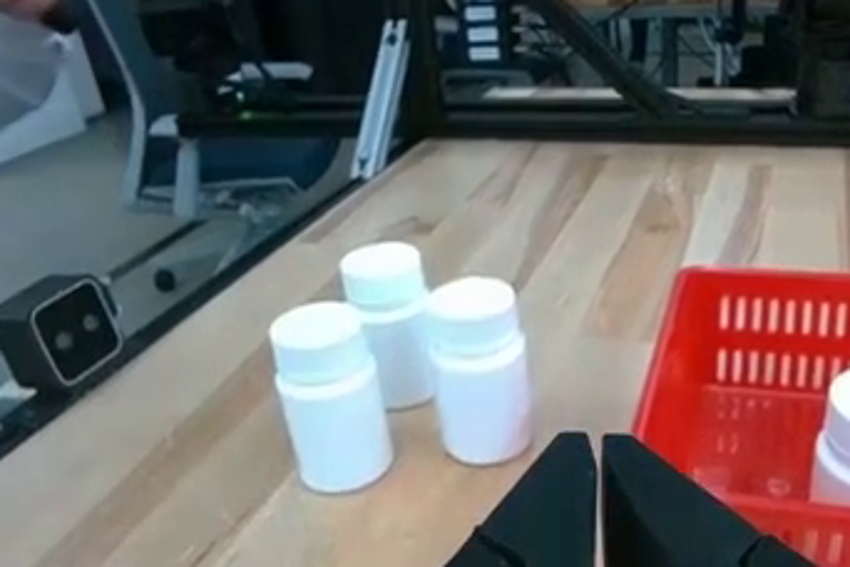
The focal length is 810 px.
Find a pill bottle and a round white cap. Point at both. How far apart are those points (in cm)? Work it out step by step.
Pill bottle: pixel (475, 329), depth ≈ 31.2 cm
Round white cap: pixel (316, 334), depth ≈ 30.7 cm
Difference across the image ≈ 6.0 cm
Depth difference = 31.2 − 30.7 = 0.5 cm
Total distance = √(difference across the image² + depth difference²) = √(6.0² + 0.5²) = 6.0 cm
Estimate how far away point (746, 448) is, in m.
0.337
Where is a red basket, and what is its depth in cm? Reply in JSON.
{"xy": [764, 329], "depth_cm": 35.7}
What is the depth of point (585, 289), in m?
0.478
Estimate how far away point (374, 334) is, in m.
0.360
